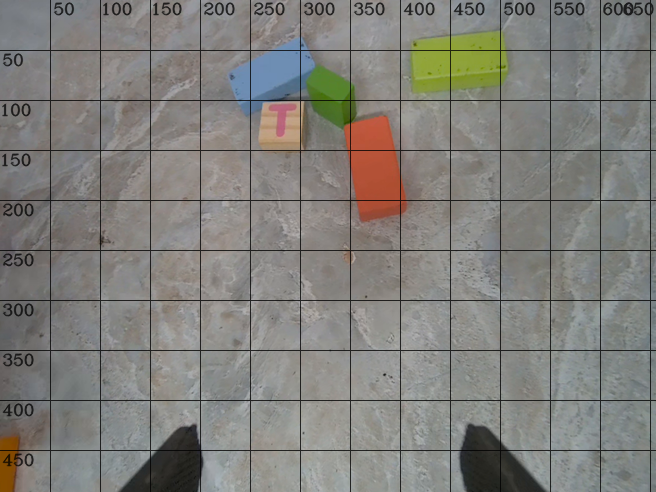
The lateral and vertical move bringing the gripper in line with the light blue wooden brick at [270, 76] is 4cm to the left and 6cm up.
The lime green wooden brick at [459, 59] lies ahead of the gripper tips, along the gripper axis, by 21cm.
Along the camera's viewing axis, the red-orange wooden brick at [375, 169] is 24cm out.
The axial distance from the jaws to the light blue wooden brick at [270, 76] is 23cm.
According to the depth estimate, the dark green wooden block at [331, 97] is 24cm from the camera.
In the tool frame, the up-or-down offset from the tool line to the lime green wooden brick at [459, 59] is 7cm up.
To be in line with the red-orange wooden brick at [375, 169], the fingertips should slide 3cm to the right.
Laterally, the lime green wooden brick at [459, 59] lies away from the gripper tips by 9cm to the right.
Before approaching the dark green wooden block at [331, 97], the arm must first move 0cm to the right and 5cm up.
